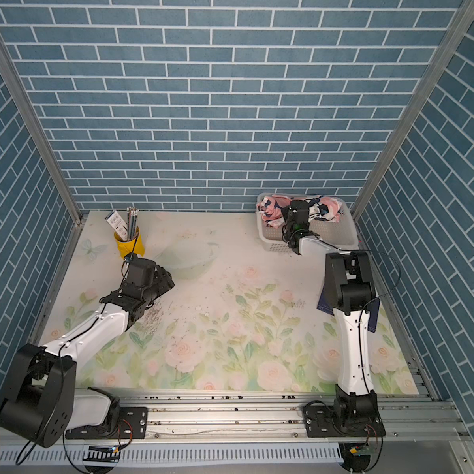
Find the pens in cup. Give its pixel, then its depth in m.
(132, 213), 0.999 m
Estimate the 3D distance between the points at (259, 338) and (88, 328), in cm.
55.2
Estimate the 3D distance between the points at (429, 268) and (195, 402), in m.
0.783
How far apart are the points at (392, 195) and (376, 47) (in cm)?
47.8
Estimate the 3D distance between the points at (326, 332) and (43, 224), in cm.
101.8
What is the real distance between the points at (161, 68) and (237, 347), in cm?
84.2
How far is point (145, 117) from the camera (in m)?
0.937
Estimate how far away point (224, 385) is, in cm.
81.4
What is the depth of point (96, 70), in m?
0.827
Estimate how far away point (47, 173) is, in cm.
105.2
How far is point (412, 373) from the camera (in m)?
0.853
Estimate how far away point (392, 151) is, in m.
1.019
